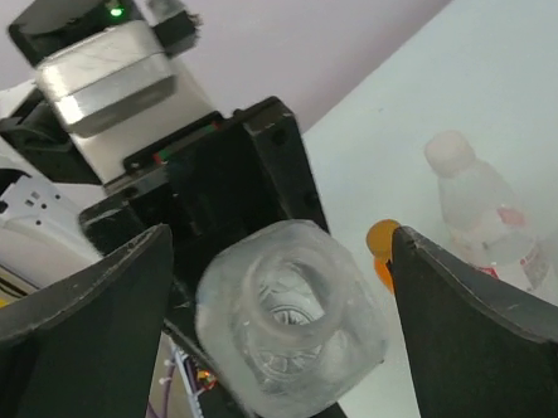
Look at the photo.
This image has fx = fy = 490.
Could you tell me how far to the left or right the bottle at pixel (494, 237) is from the fingers? Give it in metres. Format: JSON Positive means right.
Answer:
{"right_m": 0.168}
The white cap, left or right of the fingertips, and how much? Give it in metres. Format: JSON Count right as positive.
Answer:
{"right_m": 0.121}
How far ahead of the fingertips is the bottle at pixel (494, 237), measured along the gripper's pointing direction? Give it in metres. Format: JSON
Answer:
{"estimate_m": 0.129}
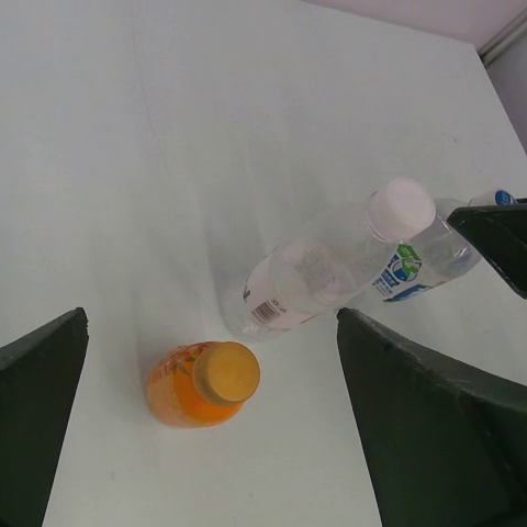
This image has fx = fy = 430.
Could you tell me how far to the left or right the bottle at pixel (317, 269) is from the fingers? Give it in metres. Format: JSON Count right as positive.
Answer:
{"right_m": 0.071}
The white cap at pixel (401, 209), left or right of the fingertips, and how much? Give it in metres. Format: JSON Positive means right.
Answer:
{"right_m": 0.104}
How far ahead of the fingertips is the bottle at pixel (317, 269), measured along the gripper's pointing direction? Give it in metres. Format: JSON
Answer:
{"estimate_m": 0.101}
